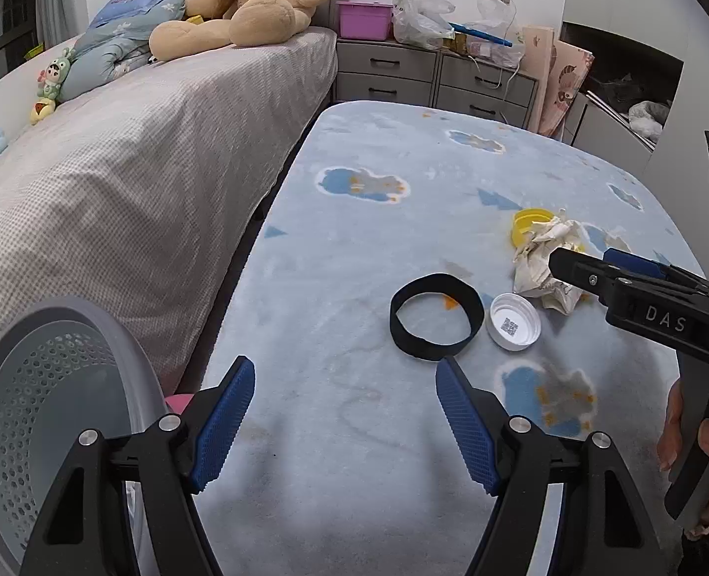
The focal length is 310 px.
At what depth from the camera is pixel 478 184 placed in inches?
11.65

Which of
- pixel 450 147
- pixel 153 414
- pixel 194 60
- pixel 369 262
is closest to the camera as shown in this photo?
pixel 153 414

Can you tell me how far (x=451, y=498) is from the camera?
0.408 feet

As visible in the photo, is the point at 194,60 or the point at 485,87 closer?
the point at 194,60

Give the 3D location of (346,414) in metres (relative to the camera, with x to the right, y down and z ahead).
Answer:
(-0.004, 0.067, 0.152)

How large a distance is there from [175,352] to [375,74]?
4.356 ft

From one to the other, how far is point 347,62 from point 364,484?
4.793ft

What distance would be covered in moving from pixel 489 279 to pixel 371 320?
99 millimetres

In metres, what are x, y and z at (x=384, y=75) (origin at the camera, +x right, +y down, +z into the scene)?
(0.143, -0.954, 1.120)

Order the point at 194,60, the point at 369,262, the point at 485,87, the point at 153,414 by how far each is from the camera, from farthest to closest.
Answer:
1. the point at 485,87
2. the point at 194,60
3. the point at 369,262
4. the point at 153,414

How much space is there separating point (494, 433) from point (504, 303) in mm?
145

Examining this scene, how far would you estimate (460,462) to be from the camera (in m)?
0.137

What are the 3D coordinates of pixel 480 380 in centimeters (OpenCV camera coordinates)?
(7.6, 5.5, 16.7)

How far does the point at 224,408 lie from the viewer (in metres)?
0.082

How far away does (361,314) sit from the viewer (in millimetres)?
191

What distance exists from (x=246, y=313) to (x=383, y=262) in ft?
0.332

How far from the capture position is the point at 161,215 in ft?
1.284

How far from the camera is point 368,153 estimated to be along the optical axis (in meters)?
0.317

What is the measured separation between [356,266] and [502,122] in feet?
4.667

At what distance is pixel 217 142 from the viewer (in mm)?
501

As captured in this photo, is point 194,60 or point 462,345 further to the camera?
point 194,60

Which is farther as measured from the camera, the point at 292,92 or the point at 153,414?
the point at 292,92

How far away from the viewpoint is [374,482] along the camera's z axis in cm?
13.1
